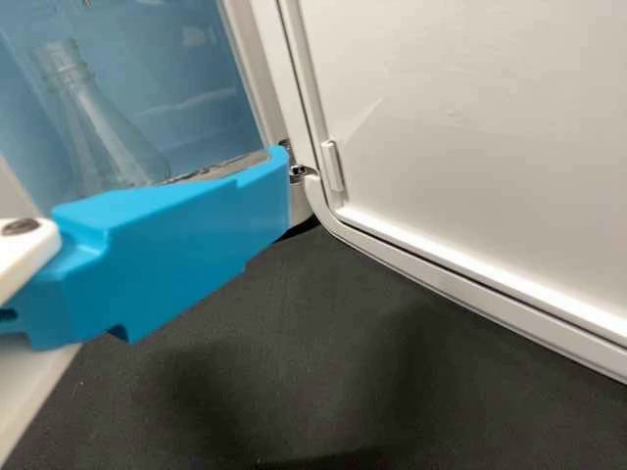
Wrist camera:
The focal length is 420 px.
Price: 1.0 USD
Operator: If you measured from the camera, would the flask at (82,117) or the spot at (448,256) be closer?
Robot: spot at (448,256)
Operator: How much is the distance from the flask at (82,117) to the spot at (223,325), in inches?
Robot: 11.7
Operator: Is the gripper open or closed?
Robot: It's unclear, because only one blue finger can be seen clearly.
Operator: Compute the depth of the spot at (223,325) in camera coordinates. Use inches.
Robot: 11.1
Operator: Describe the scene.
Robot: A blue gripper finger extends from the left toward the hinge area of an open white door or panel. A clear, cone-shaped vessel shows against a blue background at the upper left. The surface below is dark.
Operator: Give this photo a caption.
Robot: A blue gripper finger reaches toward the hinge of a white door on a dark surface.
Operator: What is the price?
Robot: 1.0 USD
